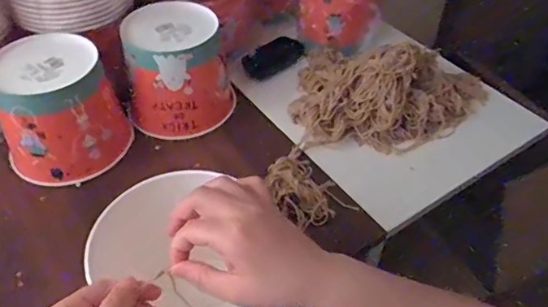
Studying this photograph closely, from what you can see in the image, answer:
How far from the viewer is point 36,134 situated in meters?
0.59

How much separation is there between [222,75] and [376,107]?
0.776 feet

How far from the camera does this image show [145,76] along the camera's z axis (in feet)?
2.17

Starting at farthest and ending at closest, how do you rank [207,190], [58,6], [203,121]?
[203,121], [58,6], [207,190]

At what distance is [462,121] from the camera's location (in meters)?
0.75

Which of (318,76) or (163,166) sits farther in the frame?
(318,76)

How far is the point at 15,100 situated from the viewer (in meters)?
0.57

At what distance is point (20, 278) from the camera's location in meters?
0.56

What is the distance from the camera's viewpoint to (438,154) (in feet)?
2.32

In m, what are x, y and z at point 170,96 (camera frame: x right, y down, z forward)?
(-0.143, -0.079, 0.671)

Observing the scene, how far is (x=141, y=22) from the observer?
0.68 metres

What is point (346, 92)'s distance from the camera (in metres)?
0.71

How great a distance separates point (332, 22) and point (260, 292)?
0.59 m

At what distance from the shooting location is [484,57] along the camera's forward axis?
2.749 feet

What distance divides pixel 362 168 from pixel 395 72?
0.484 ft

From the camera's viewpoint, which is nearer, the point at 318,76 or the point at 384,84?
the point at 384,84

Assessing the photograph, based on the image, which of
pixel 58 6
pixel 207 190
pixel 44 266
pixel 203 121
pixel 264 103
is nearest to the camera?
pixel 207 190

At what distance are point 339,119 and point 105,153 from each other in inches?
12.84

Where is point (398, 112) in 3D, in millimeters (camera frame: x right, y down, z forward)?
(180, -59, 700)

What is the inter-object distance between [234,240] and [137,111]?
1.467ft

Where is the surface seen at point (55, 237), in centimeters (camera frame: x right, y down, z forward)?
(-26.7, 10.3, 59.5)

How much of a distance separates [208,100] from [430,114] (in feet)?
1.09

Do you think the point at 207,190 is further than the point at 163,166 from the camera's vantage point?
No
